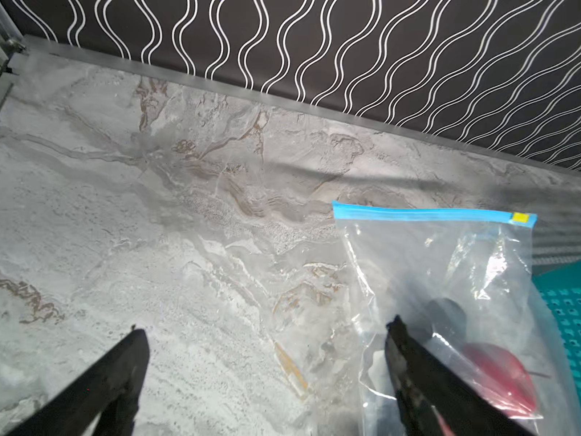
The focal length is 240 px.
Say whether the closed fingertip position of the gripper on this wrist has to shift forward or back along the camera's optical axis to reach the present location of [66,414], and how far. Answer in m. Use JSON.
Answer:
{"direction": "back", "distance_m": 0.041}

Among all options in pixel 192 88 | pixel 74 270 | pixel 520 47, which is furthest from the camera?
pixel 520 47

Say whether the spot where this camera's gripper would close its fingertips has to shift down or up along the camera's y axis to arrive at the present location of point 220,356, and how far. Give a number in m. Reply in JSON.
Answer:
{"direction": "down", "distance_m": 0.066}

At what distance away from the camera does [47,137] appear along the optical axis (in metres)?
0.212

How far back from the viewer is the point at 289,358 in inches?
9.22

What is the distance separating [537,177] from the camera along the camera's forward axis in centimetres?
50.3

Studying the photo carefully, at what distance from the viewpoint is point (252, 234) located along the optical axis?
0.258 meters

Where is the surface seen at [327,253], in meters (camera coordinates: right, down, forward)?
(0.040, 0.037, 0.284)

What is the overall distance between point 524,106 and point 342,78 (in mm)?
320

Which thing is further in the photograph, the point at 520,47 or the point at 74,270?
the point at 520,47

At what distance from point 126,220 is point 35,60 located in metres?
0.201

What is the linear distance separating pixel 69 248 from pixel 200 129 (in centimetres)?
16.9

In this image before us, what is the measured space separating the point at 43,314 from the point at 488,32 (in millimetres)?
540

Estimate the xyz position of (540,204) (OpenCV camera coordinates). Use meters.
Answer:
(0.440, -0.025, 0.474)

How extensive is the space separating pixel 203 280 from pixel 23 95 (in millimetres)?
251

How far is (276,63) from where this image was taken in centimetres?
32.3

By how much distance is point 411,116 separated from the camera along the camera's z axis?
0.430m

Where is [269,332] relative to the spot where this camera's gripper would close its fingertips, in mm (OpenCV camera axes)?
(-11, 55, 138)

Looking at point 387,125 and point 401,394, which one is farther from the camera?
point 387,125

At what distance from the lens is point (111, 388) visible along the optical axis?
0.071 metres

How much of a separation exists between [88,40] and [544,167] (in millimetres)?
809

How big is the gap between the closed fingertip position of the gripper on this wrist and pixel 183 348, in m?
0.147

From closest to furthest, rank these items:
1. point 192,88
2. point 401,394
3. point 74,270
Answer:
point 401,394 < point 74,270 < point 192,88

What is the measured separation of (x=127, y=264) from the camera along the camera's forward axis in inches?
8.13

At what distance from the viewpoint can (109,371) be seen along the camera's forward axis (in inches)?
2.72

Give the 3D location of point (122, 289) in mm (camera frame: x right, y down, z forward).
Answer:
(-144, 57, 200)
